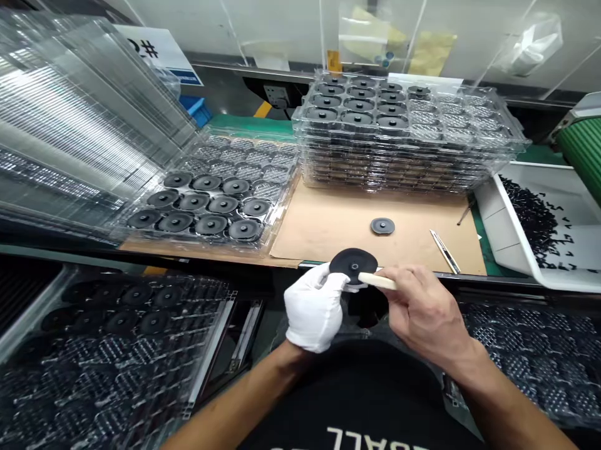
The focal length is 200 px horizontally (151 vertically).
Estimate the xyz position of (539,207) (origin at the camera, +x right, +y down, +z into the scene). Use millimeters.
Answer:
(690, -69, 430)

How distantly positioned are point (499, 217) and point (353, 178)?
385 millimetres

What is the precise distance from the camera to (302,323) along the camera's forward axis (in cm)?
23.5

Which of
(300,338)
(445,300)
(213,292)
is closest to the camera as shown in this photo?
(445,300)

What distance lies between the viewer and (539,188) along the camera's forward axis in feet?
1.506

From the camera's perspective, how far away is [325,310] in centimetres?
22.9

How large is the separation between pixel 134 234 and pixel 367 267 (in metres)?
0.525

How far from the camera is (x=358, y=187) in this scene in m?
0.557

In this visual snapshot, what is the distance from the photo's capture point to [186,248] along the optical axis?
552 millimetres

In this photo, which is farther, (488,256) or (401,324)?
(488,256)

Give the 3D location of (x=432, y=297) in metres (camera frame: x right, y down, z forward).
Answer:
(0.131, 0.098, 0.177)

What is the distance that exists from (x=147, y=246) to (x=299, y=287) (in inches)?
17.39

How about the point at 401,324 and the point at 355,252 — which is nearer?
the point at 401,324

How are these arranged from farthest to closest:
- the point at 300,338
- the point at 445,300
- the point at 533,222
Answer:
the point at 533,222, the point at 300,338, the point at 445,300

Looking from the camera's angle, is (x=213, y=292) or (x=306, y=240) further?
(x=213, y=292)

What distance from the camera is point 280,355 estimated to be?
238 millimetres

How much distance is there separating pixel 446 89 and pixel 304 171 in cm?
50.3

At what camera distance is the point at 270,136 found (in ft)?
2.186

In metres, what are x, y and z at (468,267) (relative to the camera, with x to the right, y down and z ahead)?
(0.392, 0.137, 0.393)

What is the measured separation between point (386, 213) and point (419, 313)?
393 millimetres

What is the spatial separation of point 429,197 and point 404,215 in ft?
0.399

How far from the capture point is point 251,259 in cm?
50.0

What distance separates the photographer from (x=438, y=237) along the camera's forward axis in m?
0.445
